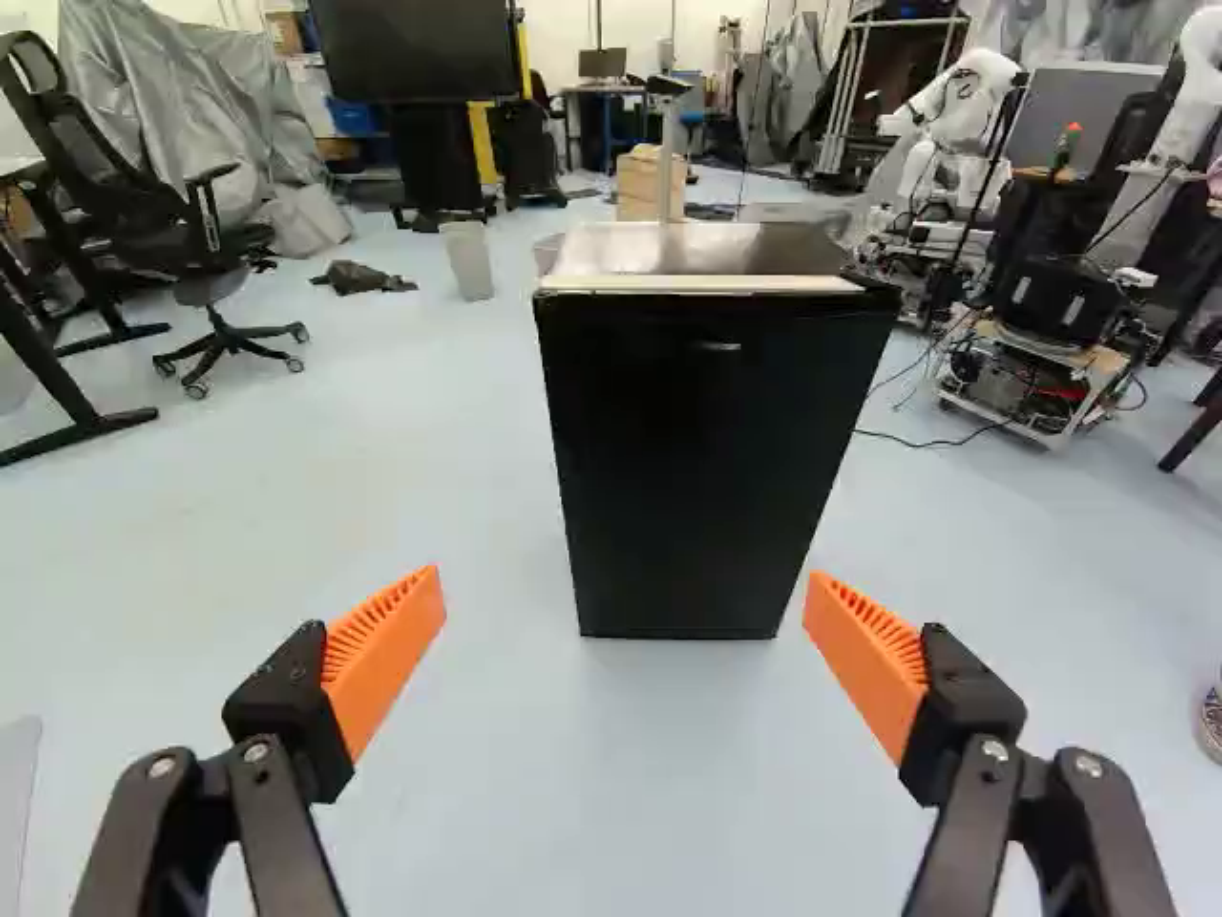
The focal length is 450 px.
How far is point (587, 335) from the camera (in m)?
0.591
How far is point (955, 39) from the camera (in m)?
3.721
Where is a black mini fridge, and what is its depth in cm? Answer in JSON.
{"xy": [711, 352], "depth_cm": 59.8}
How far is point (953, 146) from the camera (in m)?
2.098
